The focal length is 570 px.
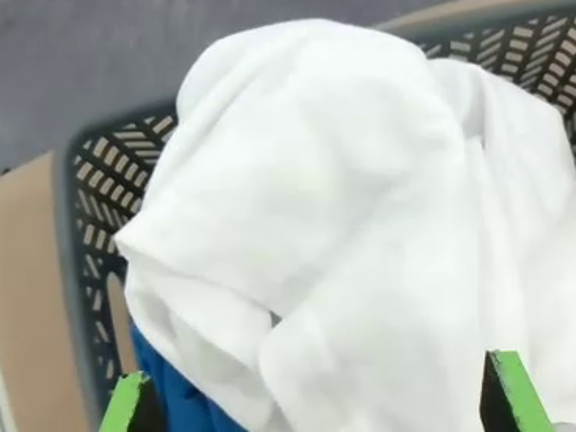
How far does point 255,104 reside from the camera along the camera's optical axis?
207 millimetres

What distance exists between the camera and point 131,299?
207 millimetres

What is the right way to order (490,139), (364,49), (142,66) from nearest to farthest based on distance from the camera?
(364,49)
(490,139)
(142,66)

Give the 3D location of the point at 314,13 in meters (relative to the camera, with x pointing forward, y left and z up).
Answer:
(1.412, -0.061, 0.522)

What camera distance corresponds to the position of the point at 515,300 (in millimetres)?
191

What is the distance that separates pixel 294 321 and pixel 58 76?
1.519 m

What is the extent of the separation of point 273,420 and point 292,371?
0.041 meters

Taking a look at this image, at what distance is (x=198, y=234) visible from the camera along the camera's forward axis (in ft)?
0.647

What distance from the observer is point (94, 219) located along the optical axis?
0.290 m

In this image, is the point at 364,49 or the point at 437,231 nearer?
the point at 437,231

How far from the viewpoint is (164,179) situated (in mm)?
211

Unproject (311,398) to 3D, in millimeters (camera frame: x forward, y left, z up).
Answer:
(181, -7, -60)

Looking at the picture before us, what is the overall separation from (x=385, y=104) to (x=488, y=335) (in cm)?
8.9

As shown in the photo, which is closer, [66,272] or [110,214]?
[66,272]

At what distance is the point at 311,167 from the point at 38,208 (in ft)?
0.945

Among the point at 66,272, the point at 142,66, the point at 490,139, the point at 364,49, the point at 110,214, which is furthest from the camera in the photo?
the point at 142,66

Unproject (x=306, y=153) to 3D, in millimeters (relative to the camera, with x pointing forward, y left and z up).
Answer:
(198, -6, 22)

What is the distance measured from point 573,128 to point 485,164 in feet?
0.538

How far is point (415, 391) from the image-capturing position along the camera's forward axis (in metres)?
0.179

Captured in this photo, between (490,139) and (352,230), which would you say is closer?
(352,230)

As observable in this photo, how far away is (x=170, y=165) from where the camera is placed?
0.215 meters

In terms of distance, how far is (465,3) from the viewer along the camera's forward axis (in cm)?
39.3

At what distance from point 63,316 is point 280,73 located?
0.263 m
